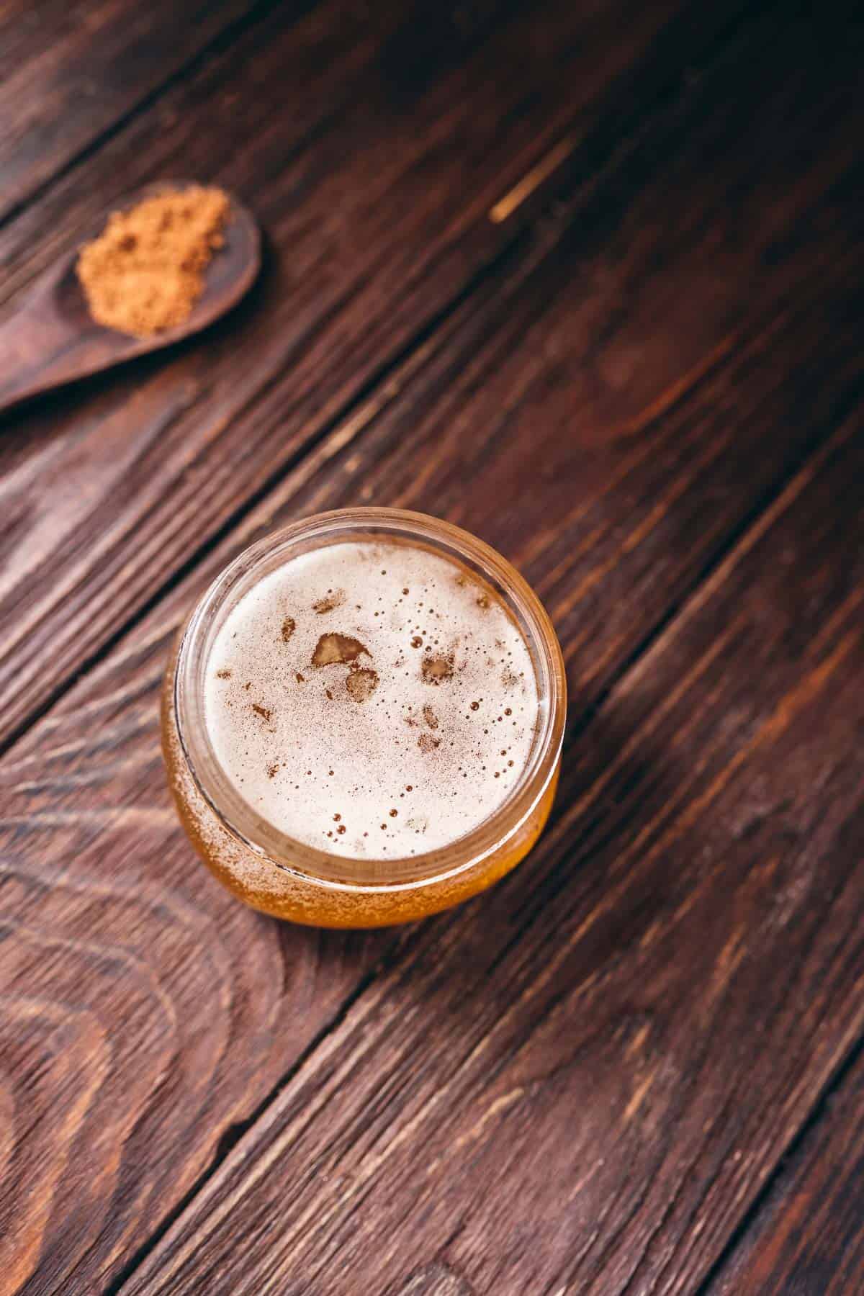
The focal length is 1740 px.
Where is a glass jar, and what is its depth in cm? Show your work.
Position in the image: (298, 862)
Endpoints: (290, 916), (438, 520)
Apparent size = sqrt((438 - 290)^2 + (916 - 520)^2) = 423 px
Physical size: about 9.0 cm
Depth = focal length * physical size / apparent size = 1740 * 9.0 / 423 = 37.0 cm
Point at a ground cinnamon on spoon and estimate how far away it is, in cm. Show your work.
Position in the image: (153, 259)
Endpoints: (96, 320), (219, 189)
Apparent size = sqrt((219 - 96)^2 + (320 - 189)^2) = 180 px
Physical size: about 4.5 cm
Depth = focal length * physical size / apparent size = 1740 * 4.5 / 180 = 43.5 cm
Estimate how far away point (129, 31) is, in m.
0.46
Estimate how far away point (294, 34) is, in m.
0.46
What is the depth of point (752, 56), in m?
0.47
